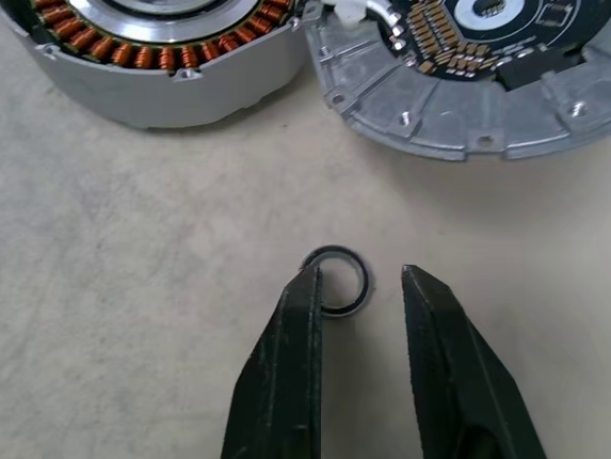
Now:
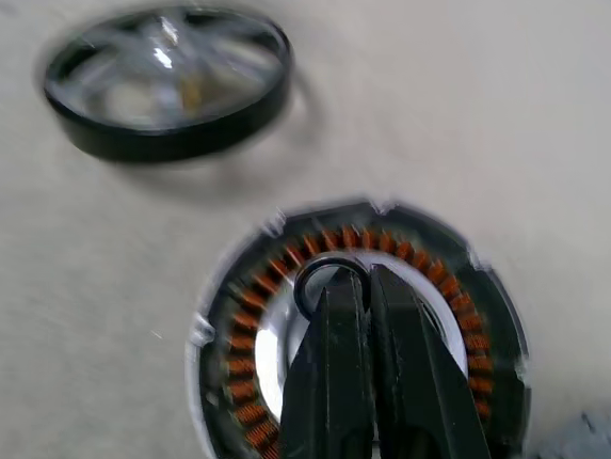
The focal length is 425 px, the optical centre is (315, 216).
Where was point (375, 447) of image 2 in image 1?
on the gripper
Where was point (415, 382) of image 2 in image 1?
on the gripper
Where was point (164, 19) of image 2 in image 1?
out of view
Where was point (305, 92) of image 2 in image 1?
out of view
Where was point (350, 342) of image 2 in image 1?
on the gripper
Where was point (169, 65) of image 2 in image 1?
out of view
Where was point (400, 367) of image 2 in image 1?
on the gripper
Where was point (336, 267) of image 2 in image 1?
on the gripper
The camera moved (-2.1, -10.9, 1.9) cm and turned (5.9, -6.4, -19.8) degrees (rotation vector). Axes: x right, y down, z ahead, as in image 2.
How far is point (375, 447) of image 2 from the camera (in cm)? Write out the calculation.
Same point in image 1: it moves with the camera, so can't triangulate
Depth ~ 7.0 cm
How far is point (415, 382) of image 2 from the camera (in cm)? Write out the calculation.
Same point in image 1: it moves with the camera, so can't triangulate
Depth ~ 6.3 cm
